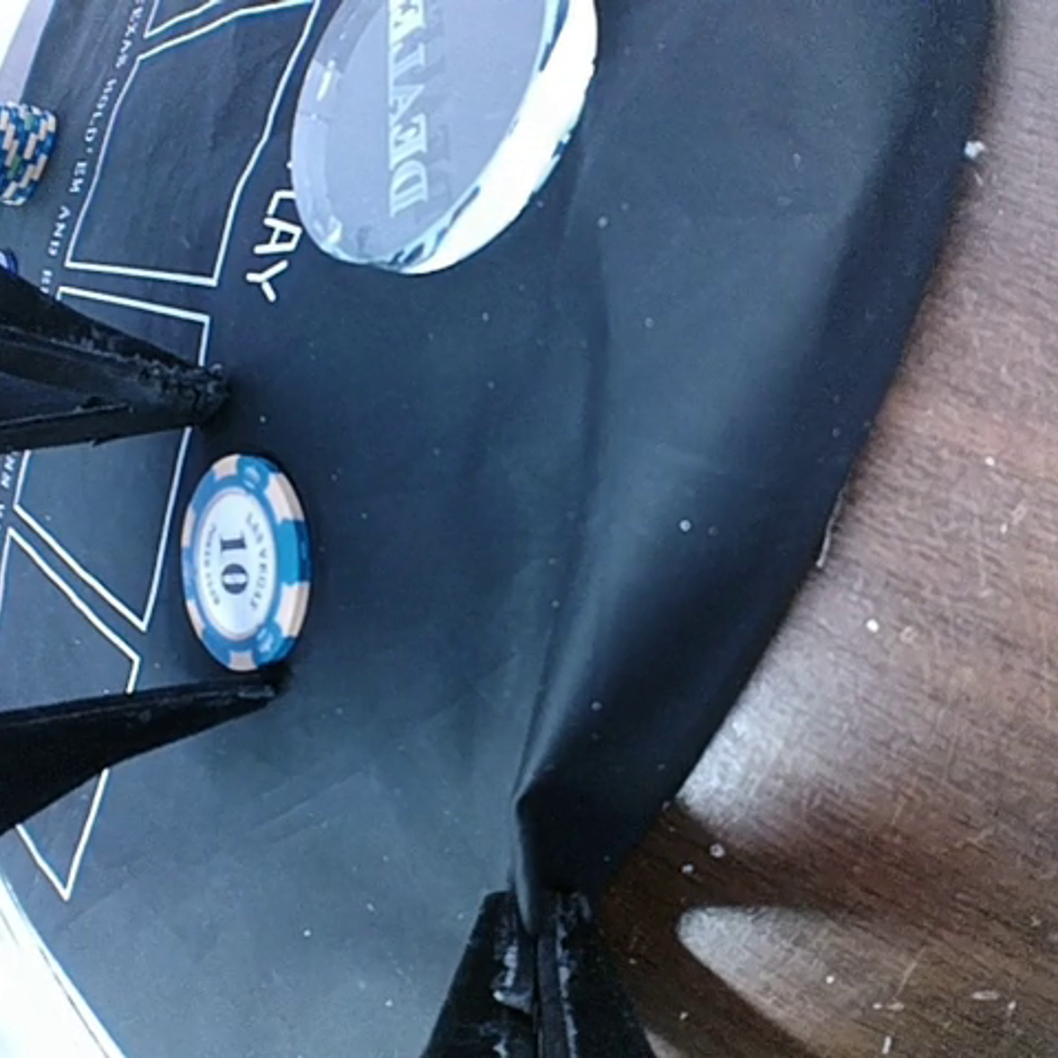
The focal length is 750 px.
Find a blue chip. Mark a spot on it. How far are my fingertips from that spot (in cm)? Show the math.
Where the fingertips would meet: at (537, 925), depth ~ 9.2 cm
Blue chip: at (243, 523), depth ~ 12.7 cm
Ahead = object depth - fingertip depth = 12.7 - 9.2 = 3.5 cm
Right of the fingertips ~ -5.2 cm
Down from the fingertips ~ -5.5 cm
Total distance = sqrt(ahead**2 + right**2 + down**2) = sqrt(3.5**2 + (-5.2)**2 + (-5.5)**2) = 8.3 cm
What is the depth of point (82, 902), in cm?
16.7
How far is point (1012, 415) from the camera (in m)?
0.068
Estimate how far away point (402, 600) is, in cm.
11.0
